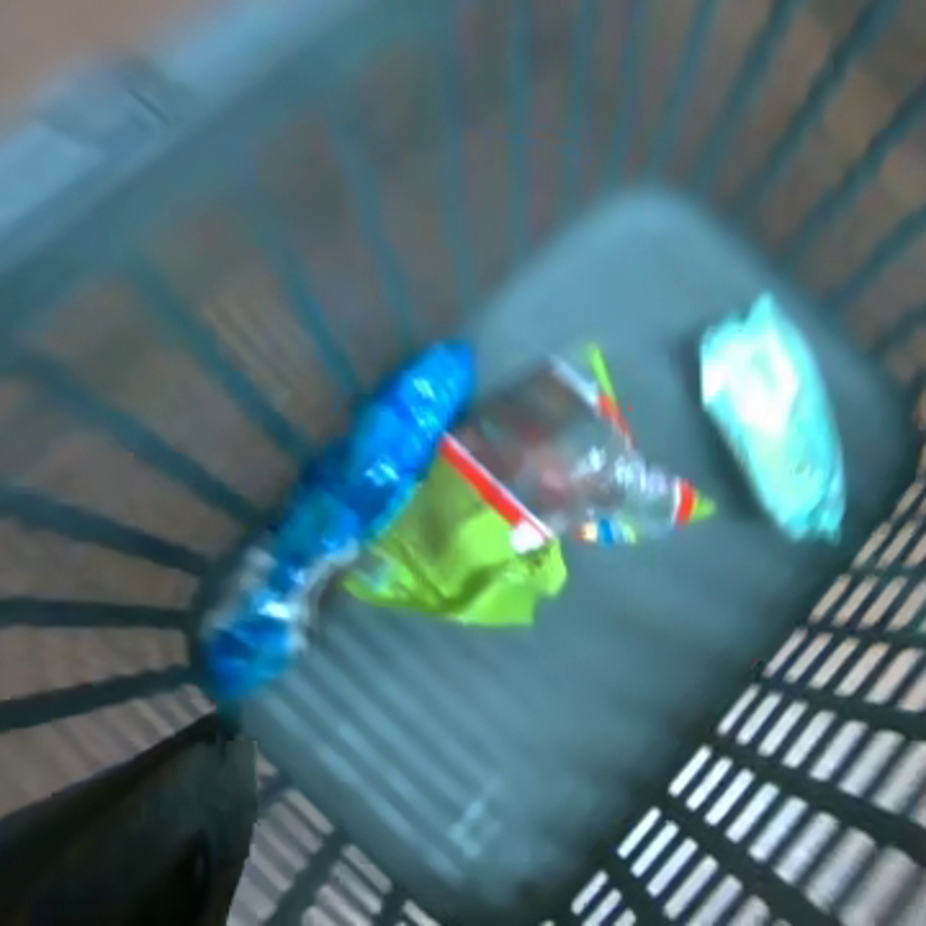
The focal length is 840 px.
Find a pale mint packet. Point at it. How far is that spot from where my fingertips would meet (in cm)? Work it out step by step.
Where the fingertips would meet: at (581, 761), depth: about 9.5 cm
Pale mint packet: at (767, 402), depth: about 42.2 cm
Ahead = object depth - fingertip depth = 42.2 - 9.5 = 32.7 cm
Right of the fingertips: about 9.1 cm
Down from the fingertips: about -6.6 cm
Total distance = sqrt(ahead^2 + right^2 + down^2) = sqrt(32.7^2 + 9.1^2 + (-6.6)^2) = 34.6 cm
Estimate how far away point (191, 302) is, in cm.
23.5
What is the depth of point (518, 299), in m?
0.450
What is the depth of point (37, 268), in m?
0.182
